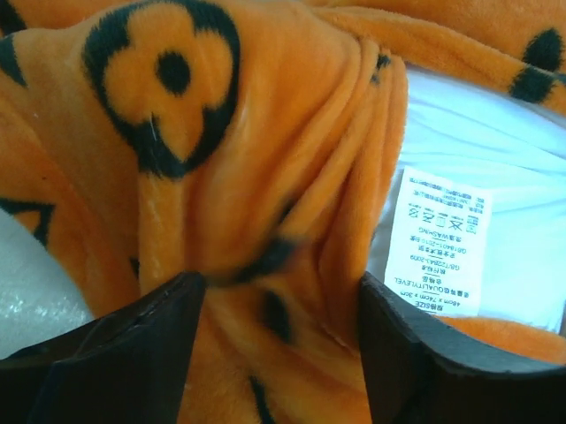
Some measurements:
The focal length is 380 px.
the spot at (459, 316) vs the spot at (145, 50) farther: the spot at (459, 316)
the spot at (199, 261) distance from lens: 14 cm
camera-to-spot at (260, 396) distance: 15 cm
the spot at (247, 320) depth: 15 cm
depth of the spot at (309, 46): 13 cm
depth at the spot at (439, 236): 16 cm
